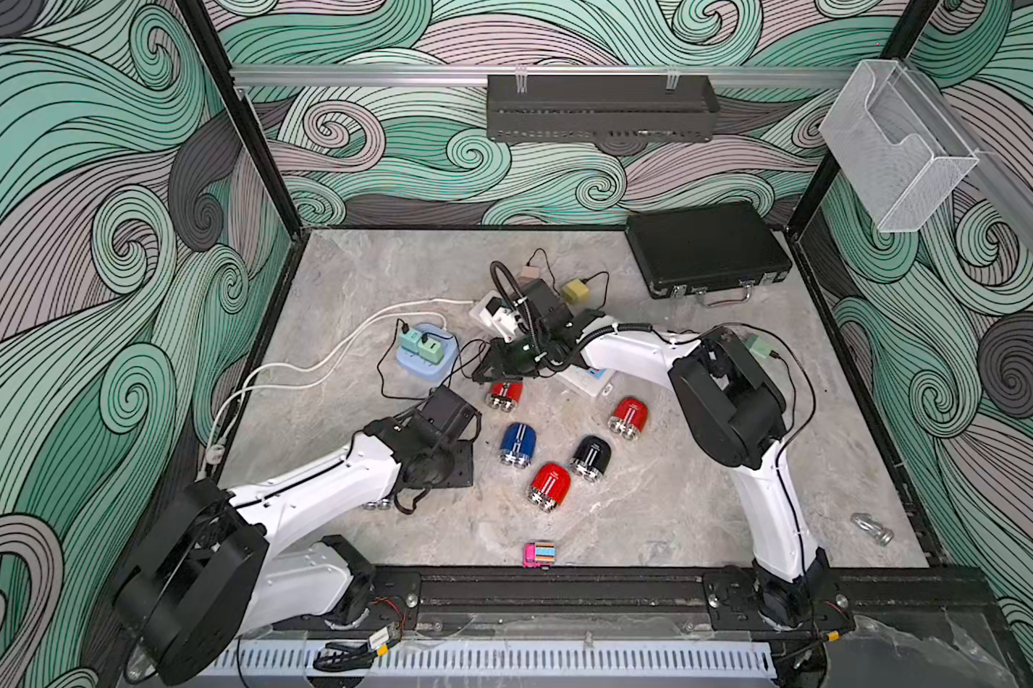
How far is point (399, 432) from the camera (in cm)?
63.4
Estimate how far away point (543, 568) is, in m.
0.777
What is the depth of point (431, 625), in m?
0.738
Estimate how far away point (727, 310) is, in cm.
108.8
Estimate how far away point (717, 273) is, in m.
1.083
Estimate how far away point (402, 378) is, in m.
0.990
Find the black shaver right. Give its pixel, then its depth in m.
(591, 459), 0.855 m
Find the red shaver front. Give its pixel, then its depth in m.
(551, 485), 0.829 m
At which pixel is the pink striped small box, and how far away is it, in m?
(534, 555), 0.766 m
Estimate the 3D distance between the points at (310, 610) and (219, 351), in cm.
55.5
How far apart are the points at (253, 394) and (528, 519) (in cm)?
55.0
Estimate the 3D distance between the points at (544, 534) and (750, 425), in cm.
41.3
